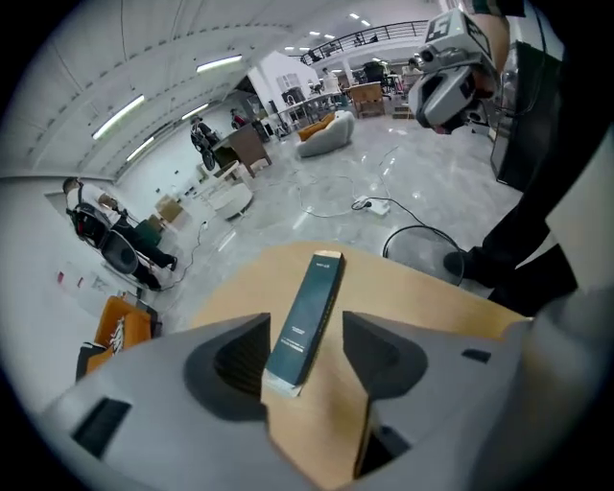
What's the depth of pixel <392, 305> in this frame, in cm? 14.8 centimetres.
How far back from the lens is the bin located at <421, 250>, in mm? It's roughly 591 millimetres from the lens.
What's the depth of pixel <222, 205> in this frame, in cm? I'd estimate 130.2 centimetres.
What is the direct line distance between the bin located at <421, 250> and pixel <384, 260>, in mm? 599 millimetres or so.
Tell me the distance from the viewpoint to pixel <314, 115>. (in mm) Roughly 3543 millimetres.
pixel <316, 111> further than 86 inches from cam Yes
